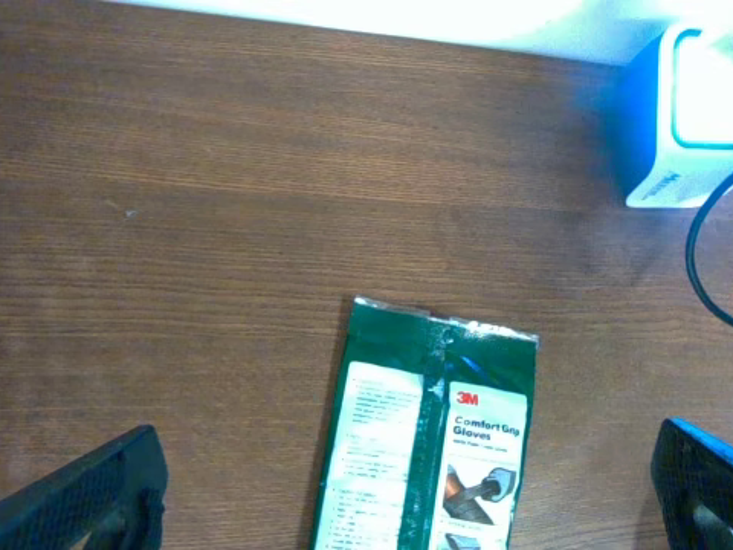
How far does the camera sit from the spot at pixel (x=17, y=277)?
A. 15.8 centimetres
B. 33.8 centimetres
B.
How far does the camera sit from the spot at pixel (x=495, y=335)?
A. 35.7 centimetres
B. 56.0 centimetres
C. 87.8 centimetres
A.
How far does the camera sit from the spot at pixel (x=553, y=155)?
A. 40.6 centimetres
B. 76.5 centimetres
A.
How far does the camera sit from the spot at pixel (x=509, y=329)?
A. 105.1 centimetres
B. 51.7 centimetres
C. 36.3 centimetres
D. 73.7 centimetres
C.
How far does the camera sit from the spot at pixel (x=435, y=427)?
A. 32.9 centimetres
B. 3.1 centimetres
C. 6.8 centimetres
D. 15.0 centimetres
A.
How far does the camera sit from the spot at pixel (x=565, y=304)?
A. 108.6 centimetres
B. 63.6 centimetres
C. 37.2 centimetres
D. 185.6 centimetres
C.
